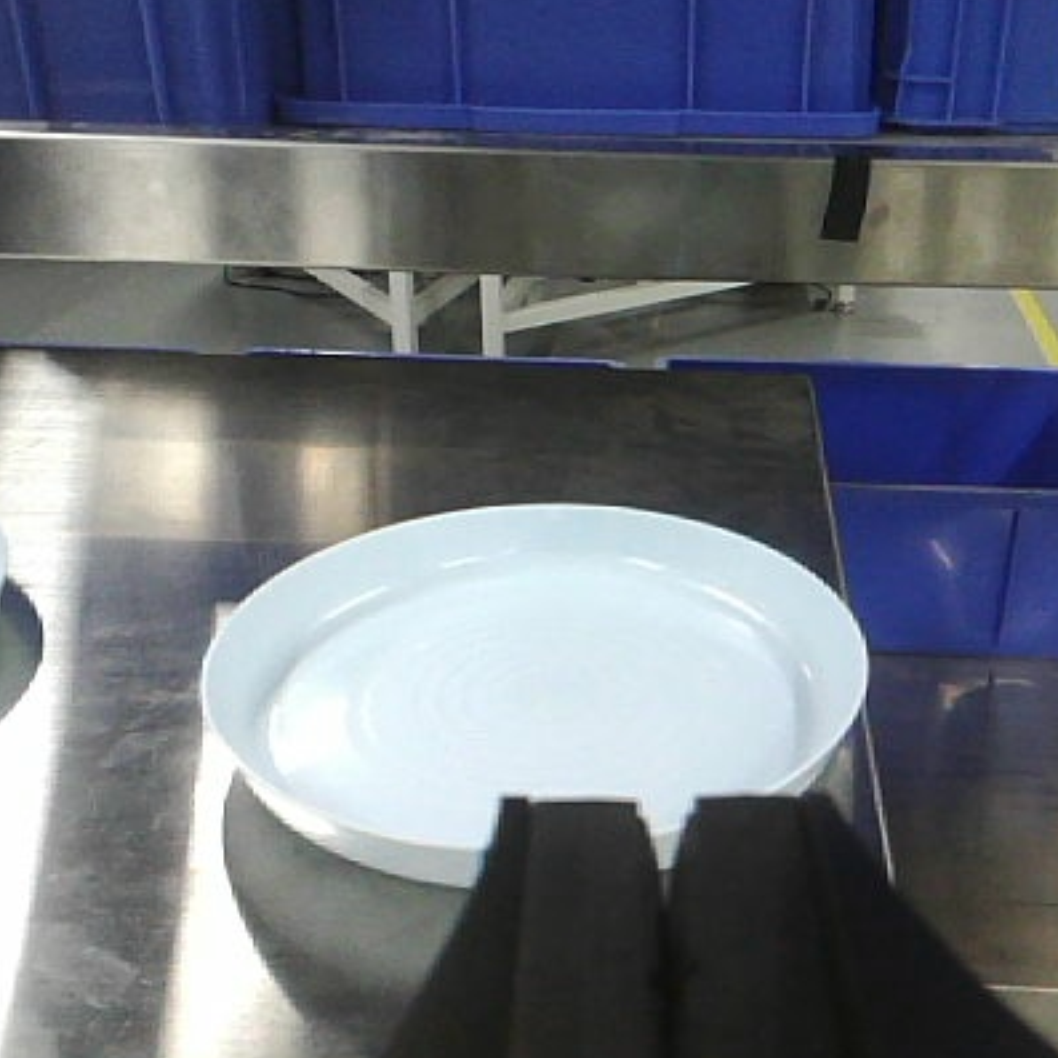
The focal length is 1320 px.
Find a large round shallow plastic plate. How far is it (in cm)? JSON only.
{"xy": [441, 667], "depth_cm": 39.6}
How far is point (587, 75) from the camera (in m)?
0.764
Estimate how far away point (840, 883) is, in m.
0.101
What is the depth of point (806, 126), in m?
0.751
